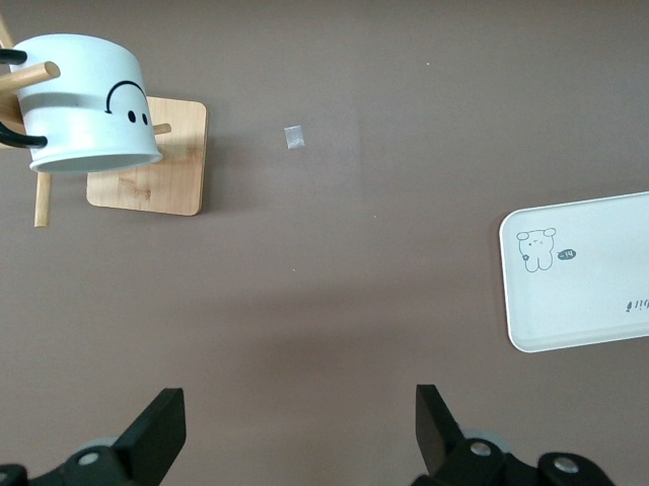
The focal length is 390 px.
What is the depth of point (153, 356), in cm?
58.4
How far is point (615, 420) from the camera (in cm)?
61.2
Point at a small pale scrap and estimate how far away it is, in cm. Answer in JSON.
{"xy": [294, 132], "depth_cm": 56.0}
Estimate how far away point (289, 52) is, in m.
0.550
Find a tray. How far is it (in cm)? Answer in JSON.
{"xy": [575, 257], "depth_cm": 58.4}
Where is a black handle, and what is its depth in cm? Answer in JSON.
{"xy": [21, 141], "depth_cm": 25.5}
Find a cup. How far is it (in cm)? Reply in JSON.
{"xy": [86, 116], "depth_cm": 27.5}
